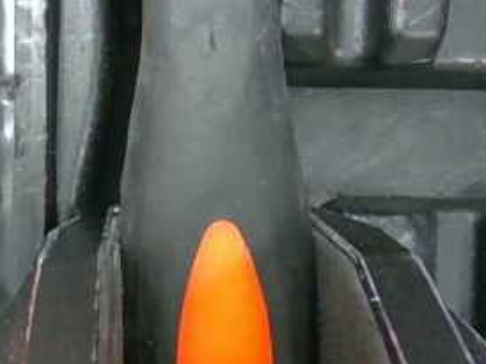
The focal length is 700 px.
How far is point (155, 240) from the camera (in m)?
0.09
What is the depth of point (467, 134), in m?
0.11
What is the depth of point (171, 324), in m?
0.08
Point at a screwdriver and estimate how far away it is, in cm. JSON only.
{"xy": [206, 128], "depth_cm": 8.5}
